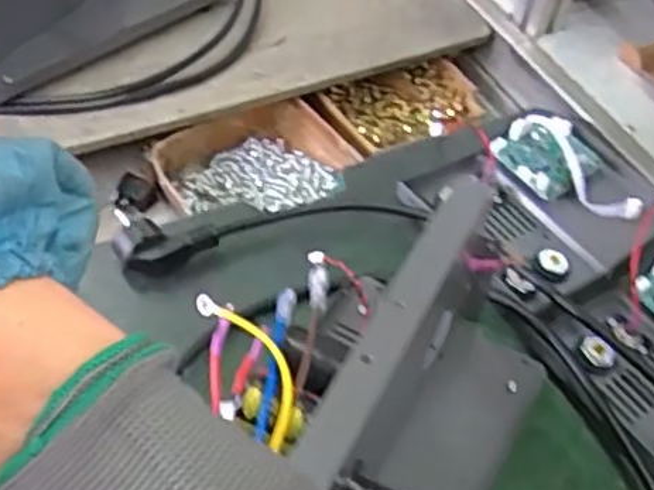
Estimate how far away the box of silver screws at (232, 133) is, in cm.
73.6
